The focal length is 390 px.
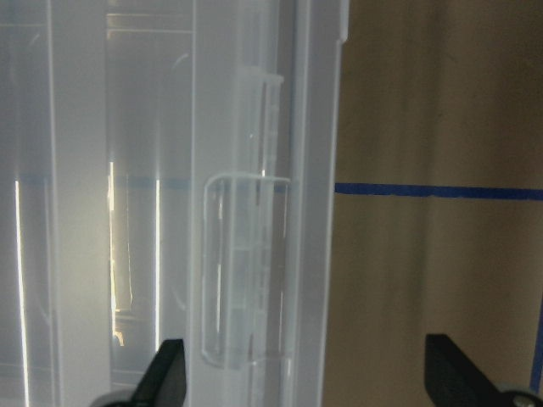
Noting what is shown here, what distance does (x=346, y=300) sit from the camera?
362 mm

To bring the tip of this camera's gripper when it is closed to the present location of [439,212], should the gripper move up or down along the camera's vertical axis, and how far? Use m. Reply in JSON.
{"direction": "up", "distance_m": 0.050}

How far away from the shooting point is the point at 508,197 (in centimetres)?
34.8

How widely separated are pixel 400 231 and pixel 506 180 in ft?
0.34

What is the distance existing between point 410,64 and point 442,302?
216 millimetres

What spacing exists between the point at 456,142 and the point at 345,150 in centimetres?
9.6

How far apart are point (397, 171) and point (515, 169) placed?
10.4 centimetres

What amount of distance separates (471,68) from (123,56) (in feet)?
0.95

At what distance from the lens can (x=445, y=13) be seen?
0.33 metres

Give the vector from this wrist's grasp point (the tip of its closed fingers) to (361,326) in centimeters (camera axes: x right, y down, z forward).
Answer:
(6.8, 5.7, 20.6)

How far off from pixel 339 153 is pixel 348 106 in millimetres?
41

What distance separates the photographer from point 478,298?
0.36 m

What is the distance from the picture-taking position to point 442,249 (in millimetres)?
355

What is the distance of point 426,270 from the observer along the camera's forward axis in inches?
14.08

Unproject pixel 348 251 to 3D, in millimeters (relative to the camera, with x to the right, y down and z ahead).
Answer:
(65, 46, 356)

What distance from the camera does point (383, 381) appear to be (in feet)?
1.22

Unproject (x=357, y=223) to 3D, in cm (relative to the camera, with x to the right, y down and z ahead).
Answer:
(7.3, 2.0, 35.3)

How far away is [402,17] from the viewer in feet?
1.08

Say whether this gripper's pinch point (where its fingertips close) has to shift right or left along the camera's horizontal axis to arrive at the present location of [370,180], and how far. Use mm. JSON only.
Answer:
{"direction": "right", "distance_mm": 72}

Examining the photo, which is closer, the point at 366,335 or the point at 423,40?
the point at 423,40

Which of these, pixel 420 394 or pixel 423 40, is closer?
pixel 423 40

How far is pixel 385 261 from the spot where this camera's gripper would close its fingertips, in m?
0.22

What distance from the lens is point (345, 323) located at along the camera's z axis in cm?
36.5

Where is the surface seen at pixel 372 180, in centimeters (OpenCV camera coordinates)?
(8.5, -1.8, 34.8)
